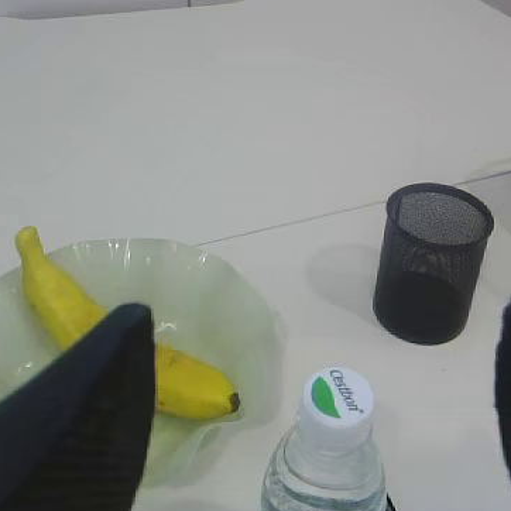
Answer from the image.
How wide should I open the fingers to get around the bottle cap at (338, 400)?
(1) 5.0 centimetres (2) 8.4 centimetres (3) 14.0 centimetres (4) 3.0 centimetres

(4) 3.0 centimetres

